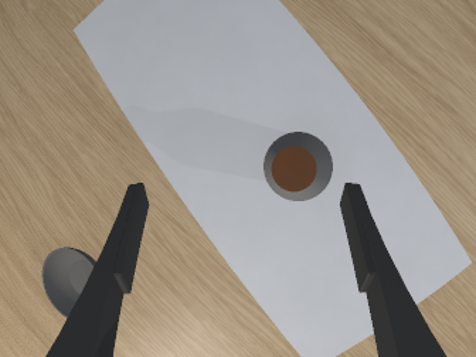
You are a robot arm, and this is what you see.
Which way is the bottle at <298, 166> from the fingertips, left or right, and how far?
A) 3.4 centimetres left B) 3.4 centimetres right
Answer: B
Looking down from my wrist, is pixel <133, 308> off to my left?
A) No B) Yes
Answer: B
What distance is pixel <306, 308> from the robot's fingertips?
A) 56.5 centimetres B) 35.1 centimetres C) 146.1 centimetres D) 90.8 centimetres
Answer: B
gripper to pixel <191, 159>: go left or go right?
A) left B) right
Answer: A
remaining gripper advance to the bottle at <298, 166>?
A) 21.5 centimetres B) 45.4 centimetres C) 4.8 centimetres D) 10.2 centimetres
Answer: D
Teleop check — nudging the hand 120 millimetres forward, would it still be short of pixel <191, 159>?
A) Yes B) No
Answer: A
